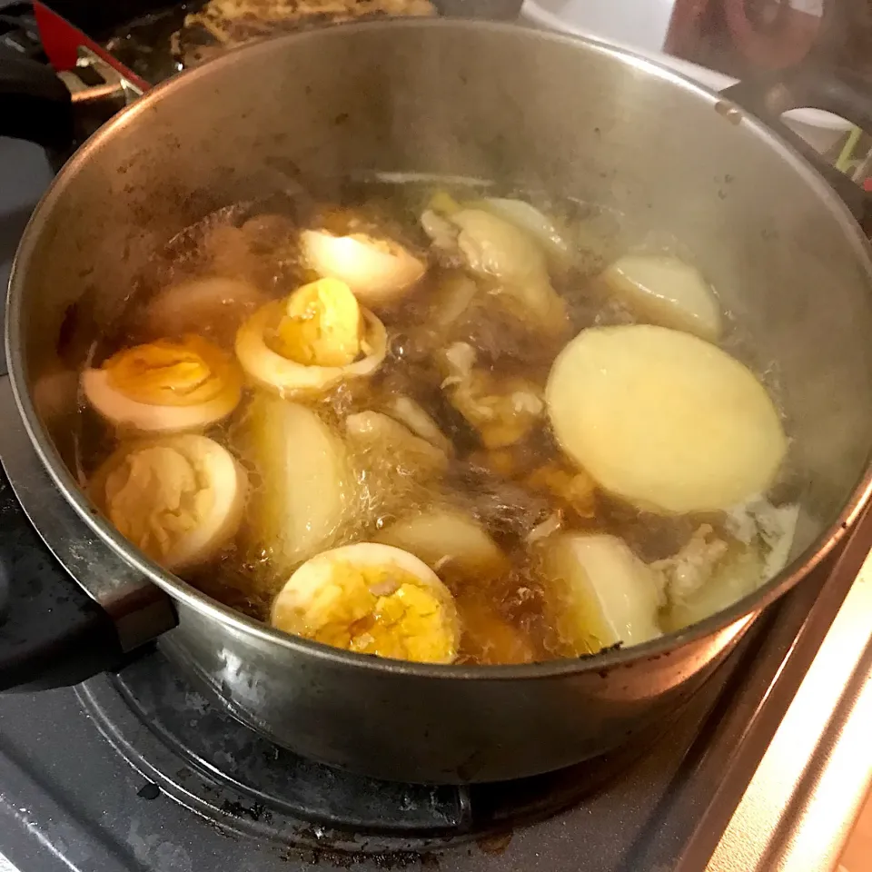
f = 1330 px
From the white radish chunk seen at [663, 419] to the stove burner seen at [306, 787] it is 0.142 meters.
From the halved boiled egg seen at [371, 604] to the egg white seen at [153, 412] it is 0.087 meters.
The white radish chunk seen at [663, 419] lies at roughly 0.375 meters from the camera.
